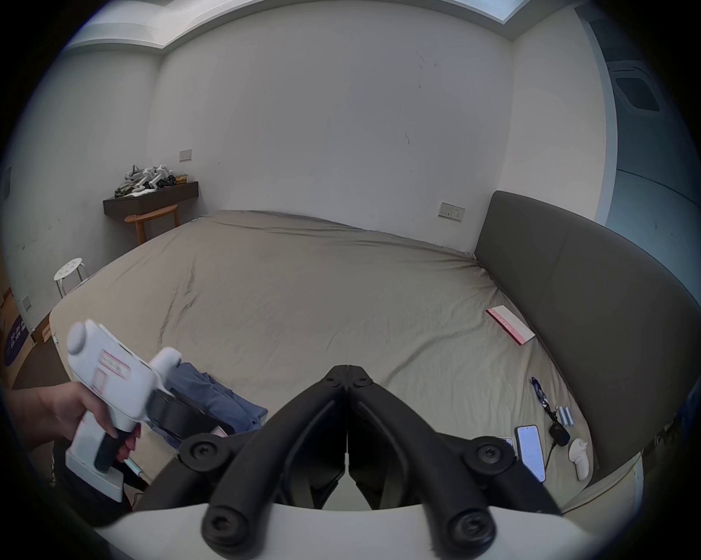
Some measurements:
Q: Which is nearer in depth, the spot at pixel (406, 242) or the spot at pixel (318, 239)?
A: The spot at pixel (318, 239)
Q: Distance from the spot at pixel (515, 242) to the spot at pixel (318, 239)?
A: 1.050 m
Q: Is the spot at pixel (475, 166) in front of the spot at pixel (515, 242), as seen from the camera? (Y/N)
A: N
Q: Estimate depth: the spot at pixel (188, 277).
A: 0.613 m
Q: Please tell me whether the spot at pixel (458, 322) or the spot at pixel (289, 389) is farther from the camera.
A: The spot at pixel (458, 322)
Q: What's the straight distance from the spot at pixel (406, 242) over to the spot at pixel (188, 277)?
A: 1.170 m
